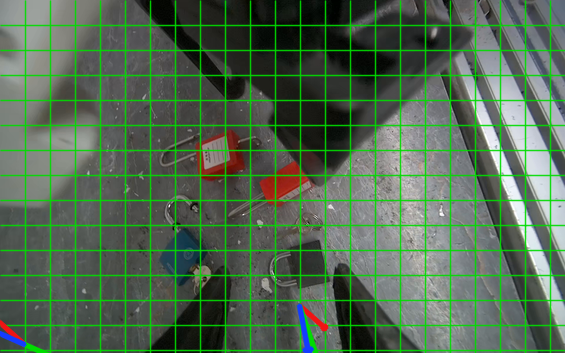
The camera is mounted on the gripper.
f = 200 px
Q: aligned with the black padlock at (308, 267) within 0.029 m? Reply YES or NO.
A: NO
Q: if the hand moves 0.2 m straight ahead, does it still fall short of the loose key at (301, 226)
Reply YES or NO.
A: NO
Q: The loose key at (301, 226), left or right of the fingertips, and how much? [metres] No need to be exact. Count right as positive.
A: 0.02
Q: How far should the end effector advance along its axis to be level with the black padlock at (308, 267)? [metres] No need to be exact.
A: 0.05
